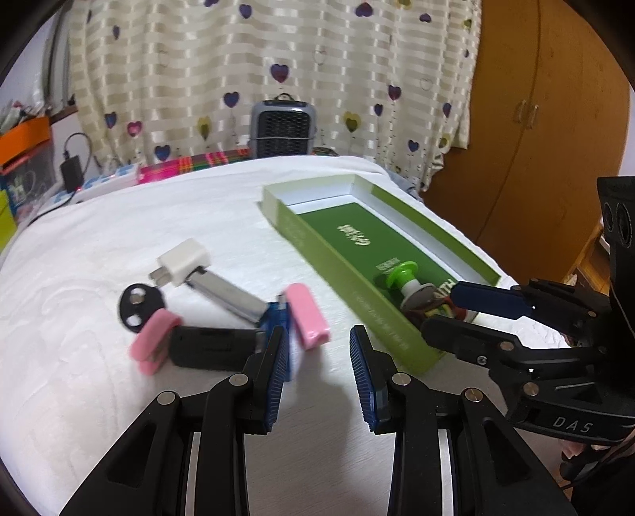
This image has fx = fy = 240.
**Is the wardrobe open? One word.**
No

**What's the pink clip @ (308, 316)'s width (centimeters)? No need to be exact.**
2 cm.

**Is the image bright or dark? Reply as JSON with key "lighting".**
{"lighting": "bright"}

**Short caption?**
Gripper over small items and a green box

